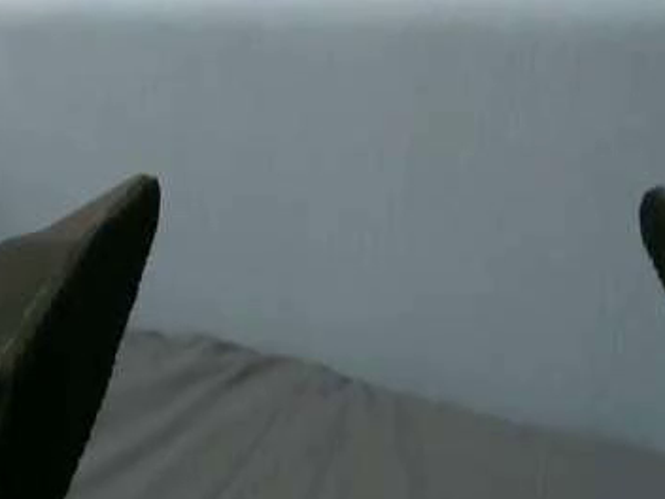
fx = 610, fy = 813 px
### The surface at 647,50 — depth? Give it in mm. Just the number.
565

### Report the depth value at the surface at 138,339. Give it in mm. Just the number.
757

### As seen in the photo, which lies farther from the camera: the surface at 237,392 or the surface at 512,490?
surface at 237,392

